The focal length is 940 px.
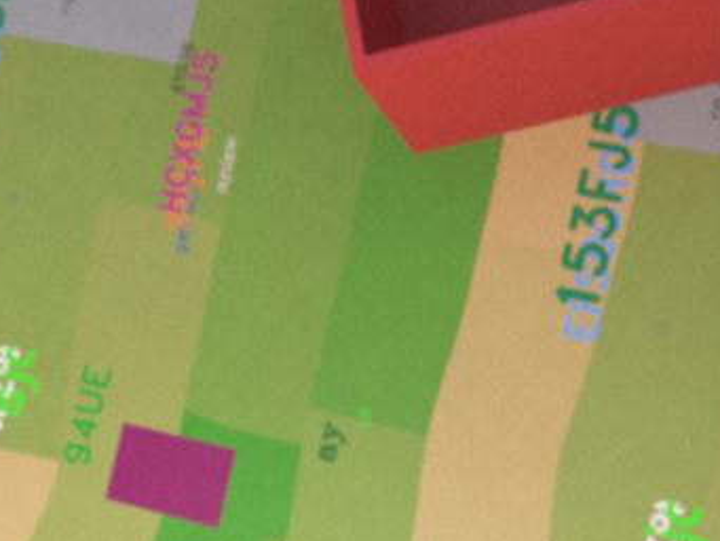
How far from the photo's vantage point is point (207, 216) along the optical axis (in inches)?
14.01

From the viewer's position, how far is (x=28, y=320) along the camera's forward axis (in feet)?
1.212

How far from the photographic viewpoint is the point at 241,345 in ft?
1.129

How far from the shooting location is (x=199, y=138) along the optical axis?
1.188ft

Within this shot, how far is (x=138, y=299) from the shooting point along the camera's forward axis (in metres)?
0.358

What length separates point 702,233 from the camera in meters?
0.305

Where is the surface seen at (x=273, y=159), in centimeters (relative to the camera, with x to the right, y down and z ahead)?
(-3.1, -4.0, 35.2)

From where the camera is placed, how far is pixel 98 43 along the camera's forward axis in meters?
0.380

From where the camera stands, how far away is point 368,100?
346 millimetres

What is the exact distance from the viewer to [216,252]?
13.89 inches
